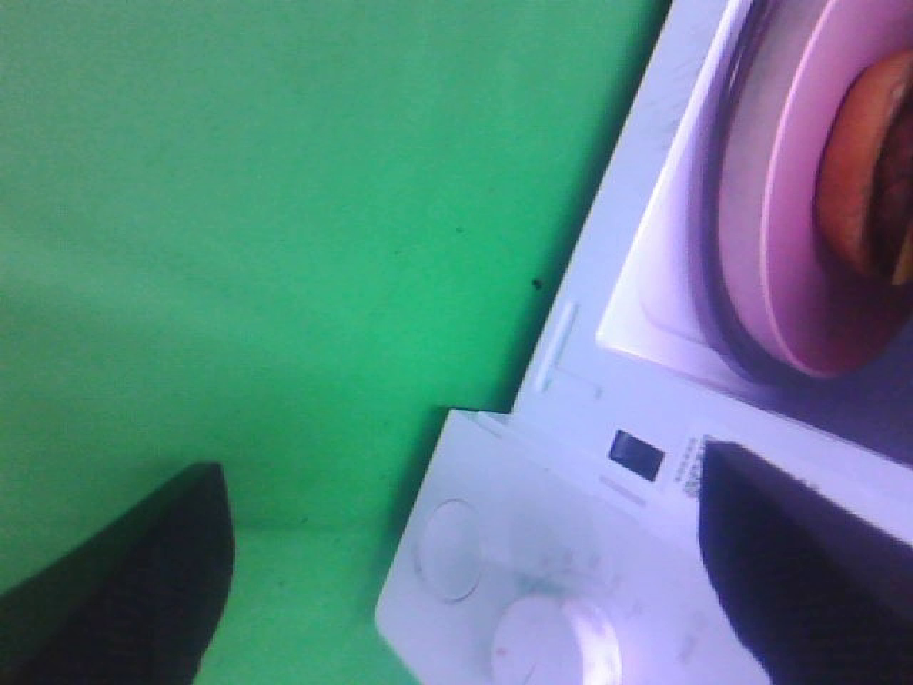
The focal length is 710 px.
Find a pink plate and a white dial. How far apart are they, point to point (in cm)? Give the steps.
Pink plate: pixel (762, 257), depth ≈ 26.5 cm
White dial: pixel (559, 638), depth ≈ 21.0 cm
Gap across the image ≈ 14.2 cm
Depth gap = 26.5 − 21.0 = 5.5 cm
Distance = √(gap across the image² + depth gap²) = √(14.2² + 5.5²) = 15.2 cm
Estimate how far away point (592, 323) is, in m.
0.25
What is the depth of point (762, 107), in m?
0.25
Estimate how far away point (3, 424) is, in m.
0.21
